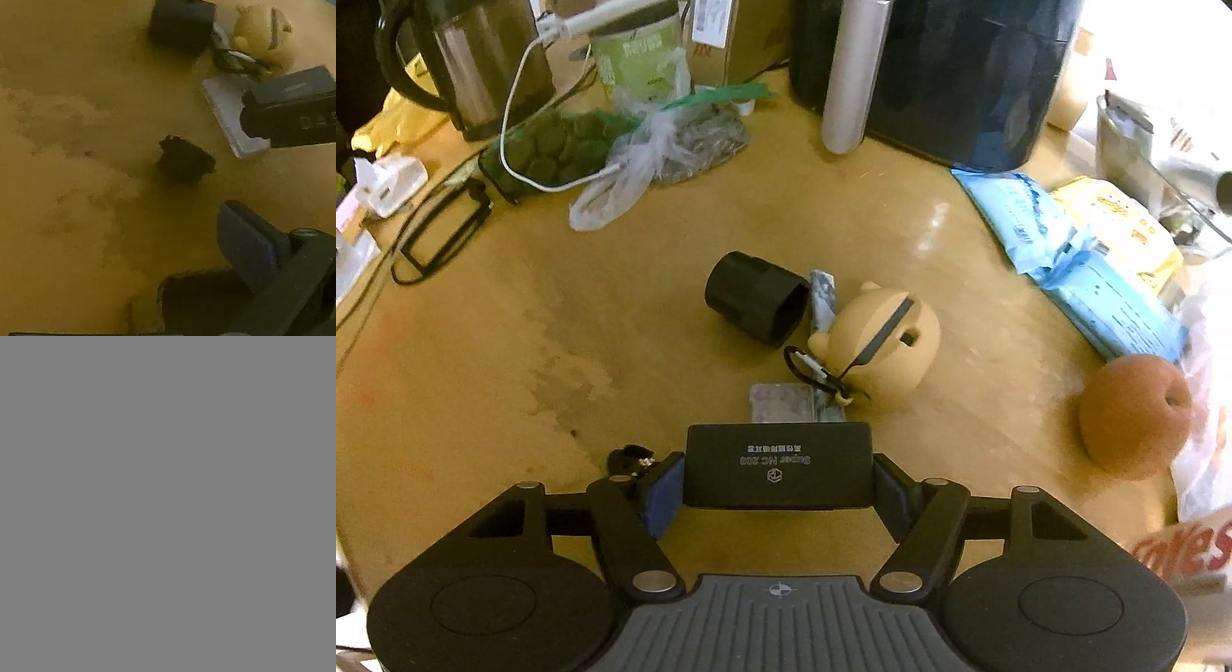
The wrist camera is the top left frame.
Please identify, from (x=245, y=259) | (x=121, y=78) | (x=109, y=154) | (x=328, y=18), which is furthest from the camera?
(x=328, y=18)

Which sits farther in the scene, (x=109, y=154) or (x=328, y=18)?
(x=328, y=18)

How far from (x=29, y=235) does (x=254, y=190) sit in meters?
0.159

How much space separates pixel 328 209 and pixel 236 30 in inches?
6.24

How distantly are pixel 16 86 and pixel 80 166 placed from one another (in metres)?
0.074

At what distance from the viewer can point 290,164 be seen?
351 millimetres

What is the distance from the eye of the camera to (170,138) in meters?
0.299

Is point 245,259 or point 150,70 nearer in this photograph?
point 245,259

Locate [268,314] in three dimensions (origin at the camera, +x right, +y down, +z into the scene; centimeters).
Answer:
(1.7, 2.5, 7.5)

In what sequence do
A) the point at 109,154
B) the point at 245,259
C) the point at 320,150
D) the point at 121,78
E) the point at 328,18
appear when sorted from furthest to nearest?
1. the point at 328,18
2. the point at 320,150
3. the point at 121,78
4. the point at 109,154
5. the point at 245,259

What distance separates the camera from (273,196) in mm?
334

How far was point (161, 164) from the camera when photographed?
306 millimetres

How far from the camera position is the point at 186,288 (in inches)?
8.48

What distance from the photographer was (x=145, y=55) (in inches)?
13.89

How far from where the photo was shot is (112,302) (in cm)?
26.6

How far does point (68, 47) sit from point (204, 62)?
0.359ft

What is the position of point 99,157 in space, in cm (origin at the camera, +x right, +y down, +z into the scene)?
(-4.5, -0.7, 30.3)

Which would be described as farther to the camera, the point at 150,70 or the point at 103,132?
the point at 150,70

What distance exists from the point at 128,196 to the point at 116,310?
7.4 cm

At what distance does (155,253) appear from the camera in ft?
0.944

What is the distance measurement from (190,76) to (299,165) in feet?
0.360

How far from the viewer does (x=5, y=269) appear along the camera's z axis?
0.253 m

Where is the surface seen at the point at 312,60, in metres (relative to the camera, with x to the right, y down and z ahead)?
(0.137, -0.096, 0.413)
